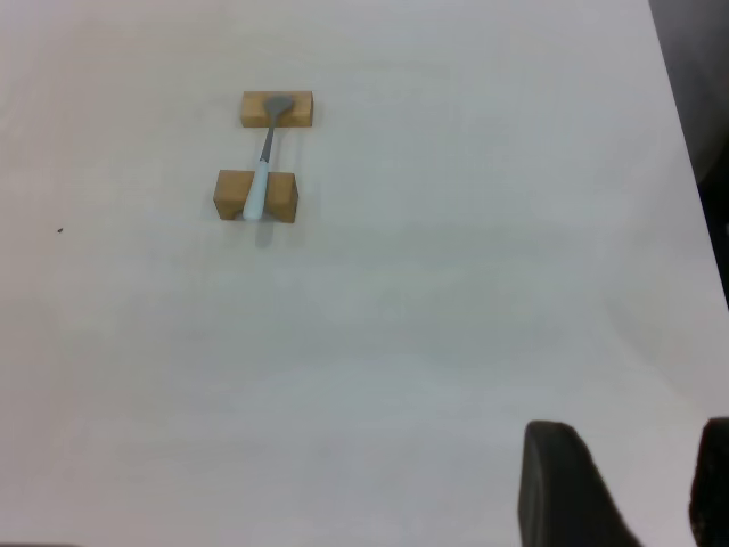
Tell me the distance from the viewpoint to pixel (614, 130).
approx. 59.9 cm

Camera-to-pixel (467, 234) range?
approx. 55.4 cm

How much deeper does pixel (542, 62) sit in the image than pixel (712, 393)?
approx. 16.2 cm

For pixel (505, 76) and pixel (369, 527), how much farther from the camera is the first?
approx. 18.9 cm

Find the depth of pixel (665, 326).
approx. 50.7 cm

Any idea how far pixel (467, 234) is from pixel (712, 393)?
approx. 20.7 cm

